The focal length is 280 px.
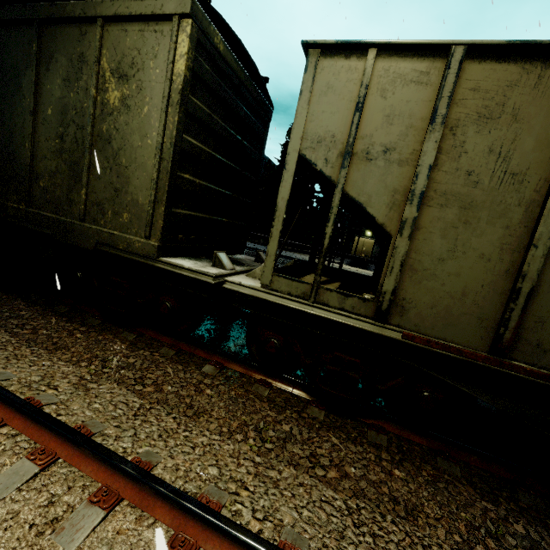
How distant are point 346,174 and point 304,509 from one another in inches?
130

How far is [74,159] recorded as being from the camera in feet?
14.4

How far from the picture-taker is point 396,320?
10.1ft

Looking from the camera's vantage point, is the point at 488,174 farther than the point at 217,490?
Yes

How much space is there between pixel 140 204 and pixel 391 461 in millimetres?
4633

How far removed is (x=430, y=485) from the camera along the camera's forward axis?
289cm

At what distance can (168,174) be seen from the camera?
12.5ft

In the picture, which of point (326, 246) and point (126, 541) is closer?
point (126, 541)

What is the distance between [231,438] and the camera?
3041mm

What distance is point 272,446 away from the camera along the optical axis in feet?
9.91

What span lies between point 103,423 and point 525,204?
4.65 m

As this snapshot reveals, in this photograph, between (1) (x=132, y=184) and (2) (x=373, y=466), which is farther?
(1) (x=132, y=184)

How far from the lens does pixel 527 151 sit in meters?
2.59

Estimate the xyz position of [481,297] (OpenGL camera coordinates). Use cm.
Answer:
(211, -23, -281)

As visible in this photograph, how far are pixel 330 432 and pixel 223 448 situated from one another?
51.0 inches

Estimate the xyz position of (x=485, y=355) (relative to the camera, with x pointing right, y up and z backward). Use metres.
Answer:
(2.17, -0.83, -2.82)

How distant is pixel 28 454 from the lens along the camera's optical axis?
7.30 ft

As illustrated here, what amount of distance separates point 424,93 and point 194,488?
428 centimetres

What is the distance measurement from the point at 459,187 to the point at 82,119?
527cm

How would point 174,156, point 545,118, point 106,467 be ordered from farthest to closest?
point 174,156 > point 545,118 > point 106,467

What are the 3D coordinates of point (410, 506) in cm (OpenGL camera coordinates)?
(131, -224, -266)

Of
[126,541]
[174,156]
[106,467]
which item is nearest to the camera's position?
[126,541]

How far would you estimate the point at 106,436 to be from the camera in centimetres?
260
